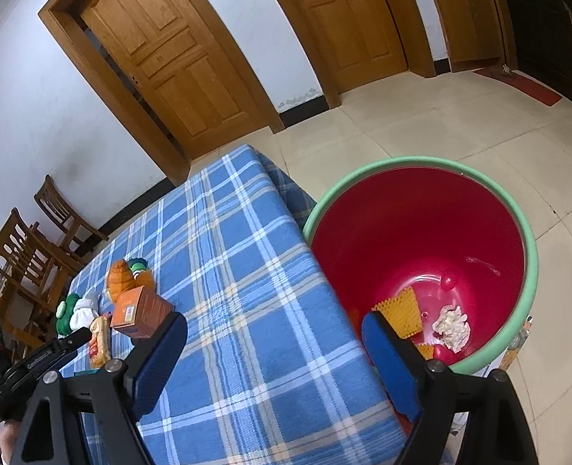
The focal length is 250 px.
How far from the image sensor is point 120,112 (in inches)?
53.74

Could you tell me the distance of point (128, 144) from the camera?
5.133 ft

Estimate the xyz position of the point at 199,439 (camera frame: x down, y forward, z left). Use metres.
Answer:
(0.166, 0.144, 0.068)

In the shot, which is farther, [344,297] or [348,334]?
[344,297]

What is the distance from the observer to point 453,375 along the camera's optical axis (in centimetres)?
6.1

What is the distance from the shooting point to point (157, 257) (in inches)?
13.07

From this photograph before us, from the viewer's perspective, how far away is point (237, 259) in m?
0.256

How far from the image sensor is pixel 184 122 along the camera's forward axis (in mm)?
1838

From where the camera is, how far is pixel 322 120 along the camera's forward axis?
158.8 cm

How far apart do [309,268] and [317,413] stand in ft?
0.385

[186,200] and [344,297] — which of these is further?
[186,200]

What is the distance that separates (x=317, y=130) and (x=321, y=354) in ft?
5.134

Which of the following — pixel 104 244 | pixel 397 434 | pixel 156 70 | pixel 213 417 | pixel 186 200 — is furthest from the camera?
pixel 104 244

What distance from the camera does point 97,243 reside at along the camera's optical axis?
209.0 cm

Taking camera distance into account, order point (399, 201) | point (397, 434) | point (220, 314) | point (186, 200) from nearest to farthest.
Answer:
point (397, 434), point (220, 314), point (399, 201), point (186, 200)

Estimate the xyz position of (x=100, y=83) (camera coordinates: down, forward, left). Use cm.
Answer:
(-106.5, 116.3, 126.0)

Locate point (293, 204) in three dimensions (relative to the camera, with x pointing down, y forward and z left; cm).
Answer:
(-5.8, 53.4, -1.6)

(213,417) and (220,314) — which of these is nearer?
(213,417)

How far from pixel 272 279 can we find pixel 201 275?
93 millimetres

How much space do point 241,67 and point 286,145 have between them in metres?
0.617

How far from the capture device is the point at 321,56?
1.379 m

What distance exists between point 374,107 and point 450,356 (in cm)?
157.2

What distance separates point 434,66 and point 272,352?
2257 mm
